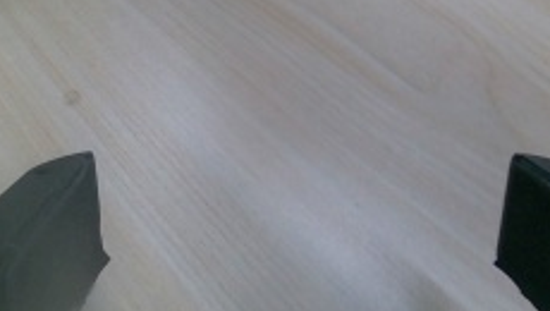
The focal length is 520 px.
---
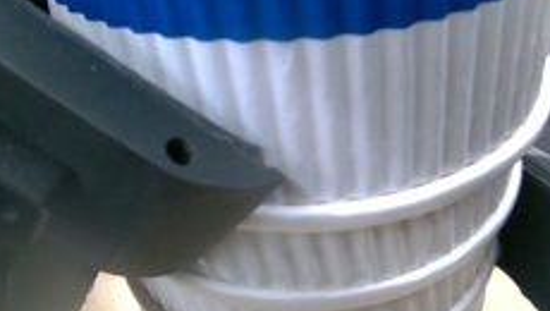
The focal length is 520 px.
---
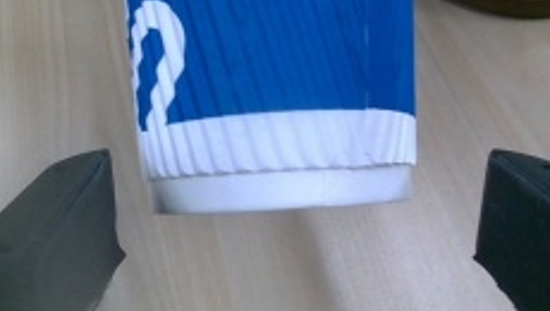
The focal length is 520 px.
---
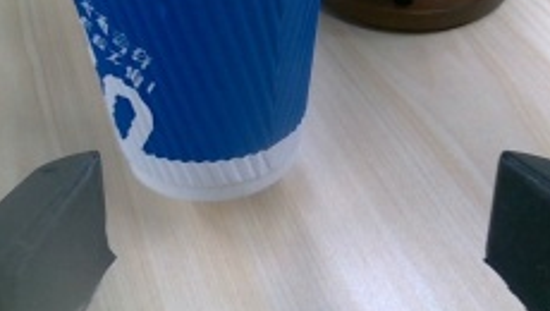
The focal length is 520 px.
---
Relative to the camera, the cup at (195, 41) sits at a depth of 0.122 m.
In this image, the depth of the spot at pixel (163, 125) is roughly 0.139 m.
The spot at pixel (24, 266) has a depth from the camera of 0.066 m.
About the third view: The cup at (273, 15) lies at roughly 0.090 m from the camera.
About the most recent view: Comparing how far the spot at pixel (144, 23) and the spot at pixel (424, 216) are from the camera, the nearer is the spot at pixel (144, 23).
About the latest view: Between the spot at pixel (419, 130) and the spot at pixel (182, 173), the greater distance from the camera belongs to the spot at pixel (419, 130).
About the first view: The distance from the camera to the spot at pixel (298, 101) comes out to 0.162 m.
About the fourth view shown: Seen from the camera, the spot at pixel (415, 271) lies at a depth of 0.174 m.
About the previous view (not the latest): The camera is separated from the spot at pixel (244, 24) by 0.090 m.
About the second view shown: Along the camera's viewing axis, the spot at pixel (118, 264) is 0.060 m out.
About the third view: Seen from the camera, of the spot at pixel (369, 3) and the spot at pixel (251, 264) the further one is the spot at pixel (251, 264).
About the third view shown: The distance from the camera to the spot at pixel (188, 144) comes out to 0.093 m.
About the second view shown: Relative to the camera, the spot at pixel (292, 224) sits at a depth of 0.057 m.
